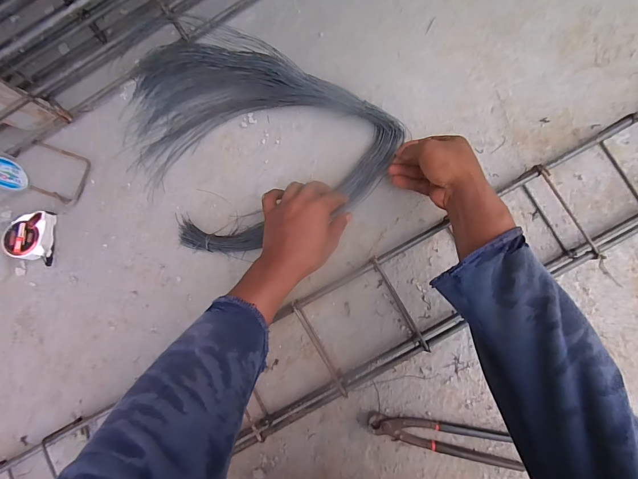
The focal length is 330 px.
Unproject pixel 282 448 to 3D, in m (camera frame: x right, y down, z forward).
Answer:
(-0.054, 0.313, 0.498)

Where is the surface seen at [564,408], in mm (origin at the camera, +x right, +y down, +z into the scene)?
(176, 121, 237)

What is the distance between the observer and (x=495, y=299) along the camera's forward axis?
31.0 centimetres

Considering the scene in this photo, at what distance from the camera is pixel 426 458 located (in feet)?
1.59

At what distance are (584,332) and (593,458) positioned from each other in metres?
0.10

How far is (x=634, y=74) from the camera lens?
0.53 meters

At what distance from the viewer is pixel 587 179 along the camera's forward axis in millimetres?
513

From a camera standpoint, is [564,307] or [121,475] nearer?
[121,475]

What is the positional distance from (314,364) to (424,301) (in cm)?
19.5

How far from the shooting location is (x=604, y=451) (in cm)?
20.9

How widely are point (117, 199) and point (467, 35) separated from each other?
65.3 centimetres

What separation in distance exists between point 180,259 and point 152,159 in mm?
176

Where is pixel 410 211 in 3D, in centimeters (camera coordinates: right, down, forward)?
(14.6, -4.4, 53.0)

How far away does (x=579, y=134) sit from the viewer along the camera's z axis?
523 mm

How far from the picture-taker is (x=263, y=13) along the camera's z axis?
58.1 centimetres

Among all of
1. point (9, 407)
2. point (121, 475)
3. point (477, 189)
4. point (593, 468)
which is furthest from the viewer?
point (9, 407)

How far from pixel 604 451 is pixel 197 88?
658mm

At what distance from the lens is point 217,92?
56.3cm

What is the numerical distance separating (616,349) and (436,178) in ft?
1.22

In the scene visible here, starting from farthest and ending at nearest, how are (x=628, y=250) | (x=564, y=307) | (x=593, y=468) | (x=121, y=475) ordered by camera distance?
(x=628, y=250)
(x=564, y=307)
(x=121, y=475)
(x=593, y=468)

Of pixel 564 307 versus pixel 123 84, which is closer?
pixel 564 307

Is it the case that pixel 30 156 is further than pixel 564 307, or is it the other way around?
pixel 30 156

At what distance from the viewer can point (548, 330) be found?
0.28m
